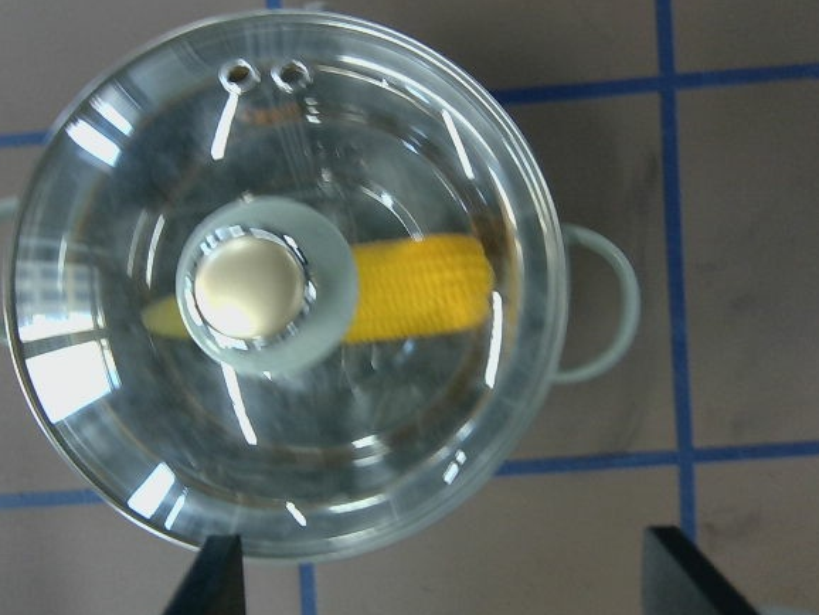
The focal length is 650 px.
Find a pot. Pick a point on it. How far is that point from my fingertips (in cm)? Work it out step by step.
Where the fingertips would meet: at (438, 545), depth ≈ 16.0 cm
Pot: at (282, 323), depth ≈ 23.1 cm
Forward = object depth − fingertip depth = 23.1 − 16.0 = 7.1 cm
Right of the fingertips ≈ -5.0 cm
Down from the fingertips ≈ -5.1 cm
Total distance = √(forward² + right² + down²) = √(7.1² + (-5.0)² + (-5.1)²) = 10.1 cm
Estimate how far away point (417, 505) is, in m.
0.292
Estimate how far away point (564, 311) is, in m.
0.286
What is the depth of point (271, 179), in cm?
35.7
